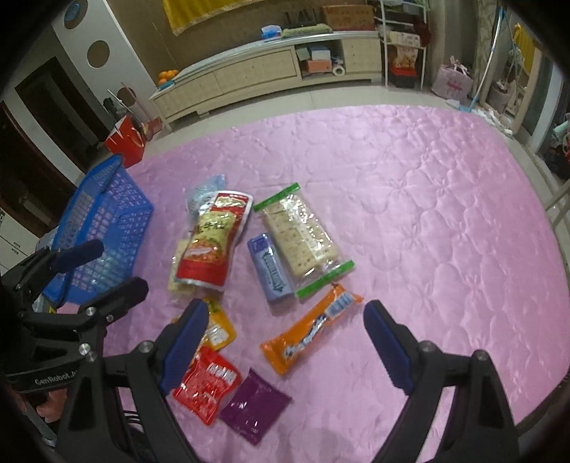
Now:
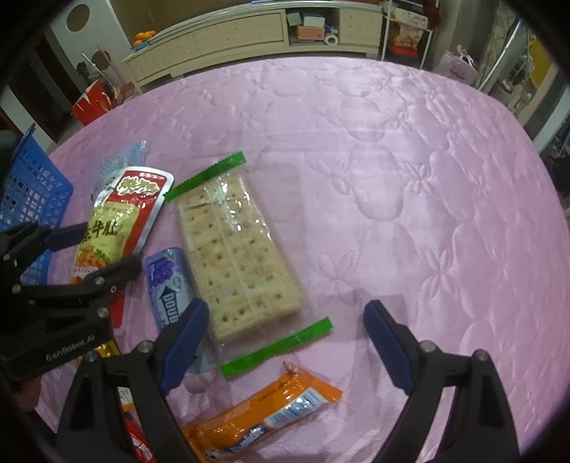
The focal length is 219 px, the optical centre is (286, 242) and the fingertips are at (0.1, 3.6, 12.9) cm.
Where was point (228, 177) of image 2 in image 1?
[292, 197]
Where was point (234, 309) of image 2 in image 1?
[304, 259]
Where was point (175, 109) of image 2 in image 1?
[239, 152]
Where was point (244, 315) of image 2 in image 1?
[309, 261]
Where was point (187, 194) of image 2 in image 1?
[269, 206]
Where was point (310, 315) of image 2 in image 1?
[343, 261]
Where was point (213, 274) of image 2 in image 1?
[292, 244]
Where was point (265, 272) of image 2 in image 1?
[319, 239]
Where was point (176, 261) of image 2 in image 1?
[269, 239]
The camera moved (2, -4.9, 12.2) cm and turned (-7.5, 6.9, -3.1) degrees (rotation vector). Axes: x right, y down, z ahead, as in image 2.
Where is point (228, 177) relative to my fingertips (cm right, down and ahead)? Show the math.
Same point in image 1: (292, 197)
Lens distortion: too large to triangulate
Depth ~ 14.5 cm
Right of the camera ~ -4.1 cm
Down from the camera ~ -4.5 cm
From the fingertips = (right, down, depth) - fingertips = (-4.1, -4.5, 14.5) - (0.1, 3.6, 12.9) = (-4.2, -8.1, 1.6) cm
If I closed now, would that point be between the fingertips? no
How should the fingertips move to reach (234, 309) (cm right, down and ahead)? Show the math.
Same point in image 1: (304, 259)
Lens distortion: small
Corrected for the turn = (304, 259) rotated by (7.5, -6.9, 3.1) degrees = (277, 230)
Parallax in y = 230 - 309 = -79 px
Pixels from centre = 230 - 242 = -12 px
Depth = (focal length * move down - pixels from centre * move ahead) / parallax = (219 * (-4.9) - (-12) * 12.2) / (-79) = (-1073.1 - (-146.4)) / (-79) = -926.7 / (-79) = 11.7 cm
Right of the camera ~ -2.9 cm
Down from the camera ~ 3.8 cm
From the fingertips = (right, down, depth) - fingertips = (-2.9, 3.8, 11.7) - (0.1, 3.6, 12.9) = (-3.0, 0.2, -1.2) cm
If I closed now, would that point be between the fingertips? maybe
